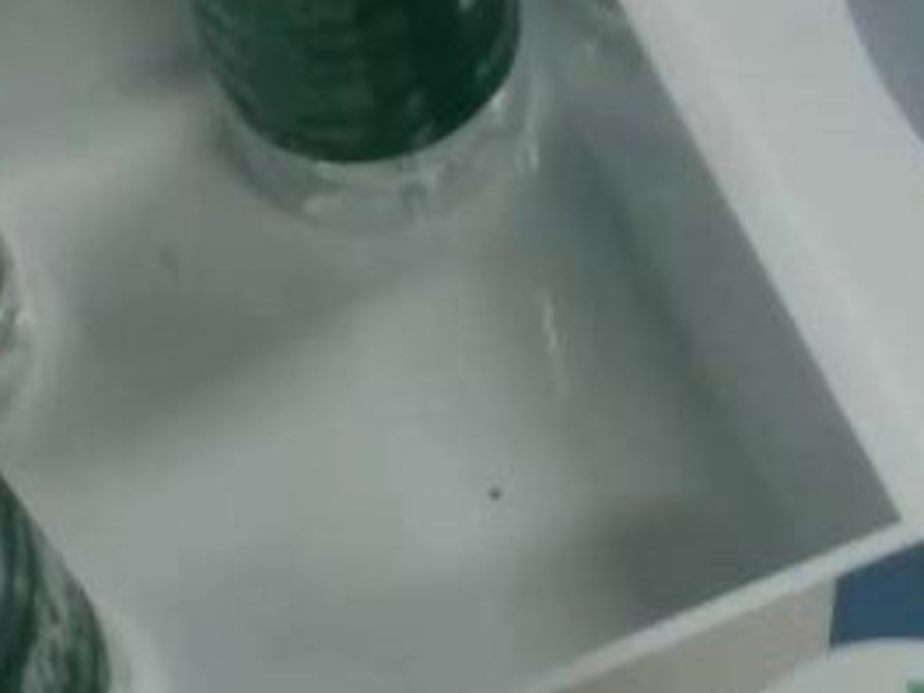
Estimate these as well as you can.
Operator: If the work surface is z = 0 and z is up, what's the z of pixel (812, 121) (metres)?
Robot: 0.075
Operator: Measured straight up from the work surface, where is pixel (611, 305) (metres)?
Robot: 0.000
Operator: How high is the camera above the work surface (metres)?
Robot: 0.368
